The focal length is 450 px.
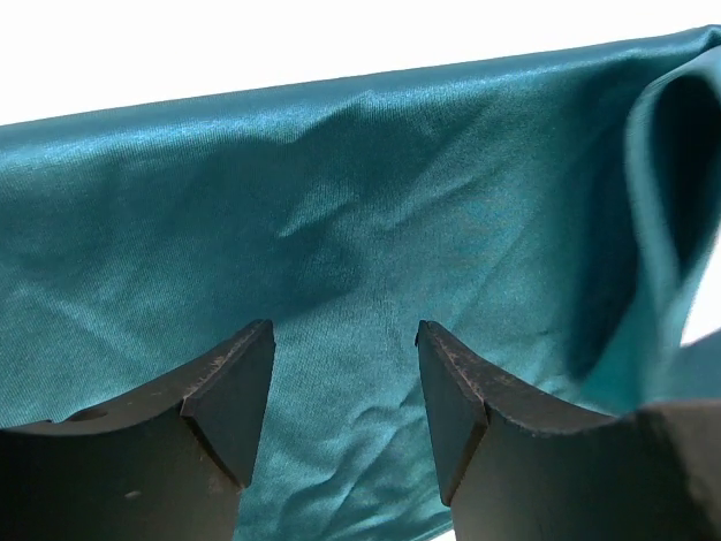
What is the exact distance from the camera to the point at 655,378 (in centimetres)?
21.3

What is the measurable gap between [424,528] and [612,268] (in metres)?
0.17

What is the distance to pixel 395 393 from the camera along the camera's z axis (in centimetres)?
19.9

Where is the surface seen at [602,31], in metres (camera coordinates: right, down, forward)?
(0.094, -0.093, 0.175)

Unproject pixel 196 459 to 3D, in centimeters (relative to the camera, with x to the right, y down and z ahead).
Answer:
(-3.0, 3.5, 8.2)

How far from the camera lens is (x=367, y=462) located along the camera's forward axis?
0.682 feet

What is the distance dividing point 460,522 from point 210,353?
68 mm

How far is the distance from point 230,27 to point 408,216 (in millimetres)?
85

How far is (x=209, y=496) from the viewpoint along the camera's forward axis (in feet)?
0.29

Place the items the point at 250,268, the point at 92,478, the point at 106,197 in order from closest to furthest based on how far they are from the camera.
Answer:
the point at 92,478 → the point at 106,197 → the point at 250,268

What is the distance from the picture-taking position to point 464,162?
17.0cm

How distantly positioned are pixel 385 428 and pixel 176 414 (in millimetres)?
144

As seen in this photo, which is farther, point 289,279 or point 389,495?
point 389,495

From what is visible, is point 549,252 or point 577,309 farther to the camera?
point 577,309

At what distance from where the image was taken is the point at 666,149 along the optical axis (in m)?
0.17

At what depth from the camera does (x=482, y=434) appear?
0.07m

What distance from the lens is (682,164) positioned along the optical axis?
0.18 m

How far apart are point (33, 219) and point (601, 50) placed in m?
0.20

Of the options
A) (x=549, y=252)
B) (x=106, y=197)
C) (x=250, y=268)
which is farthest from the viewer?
(x=549, y=252)

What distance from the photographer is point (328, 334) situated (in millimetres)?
175

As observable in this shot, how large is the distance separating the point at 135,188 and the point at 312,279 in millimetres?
64

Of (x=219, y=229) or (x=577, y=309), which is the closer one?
(x=219, y=229)

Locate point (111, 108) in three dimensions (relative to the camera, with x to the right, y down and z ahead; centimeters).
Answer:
(-6.7, -4.4, 12.1)
